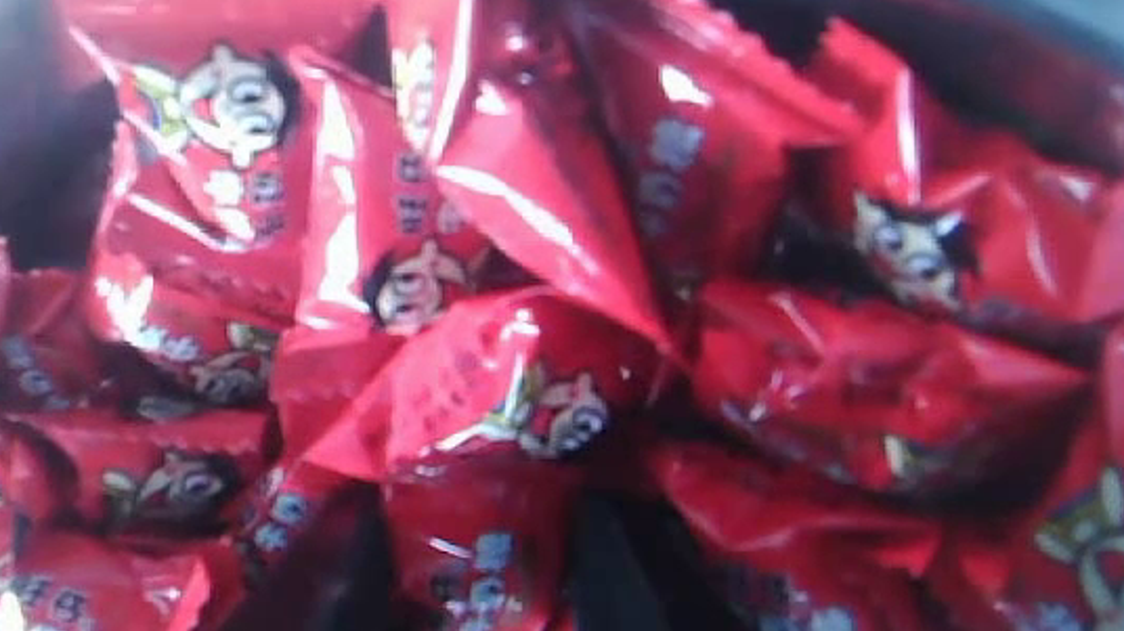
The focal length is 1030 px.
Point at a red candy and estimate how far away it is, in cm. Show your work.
Pixel: (892, 401)
Edge pixels: (845, 482), (902, 311)
Size in the image = √((902 - 845)² + (482 - 311)²) = 180 px
True size ≈ 1.7 cm
Depth = focal length × true size / size in the image = 1030 × 1.7 / 180 = 9.7 cm
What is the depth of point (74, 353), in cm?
13.5
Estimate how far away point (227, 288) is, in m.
0.126
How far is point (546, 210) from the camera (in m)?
0.086
